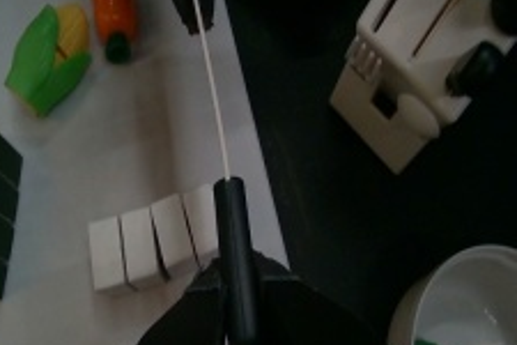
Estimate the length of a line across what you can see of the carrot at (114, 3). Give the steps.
Actual size: about 3.4 cm
Endpoints: (92, 7), (133, 1)
Size in the image = sqrt((133 - 92)^2 + (7 - 1)^2) = 41 px
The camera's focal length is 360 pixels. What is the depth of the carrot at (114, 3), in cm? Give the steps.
Depth = focal length * actual size / size in the image = 360 * 3.4 / 41 = 29.9 cm
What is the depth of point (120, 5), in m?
0.299
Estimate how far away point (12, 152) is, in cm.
28.5
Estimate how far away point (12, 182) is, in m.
0.285
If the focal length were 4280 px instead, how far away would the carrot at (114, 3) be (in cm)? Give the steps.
Depth = focal length * actual size / size in the image = 4280 * 3.4 / 41 = 354.9 cm
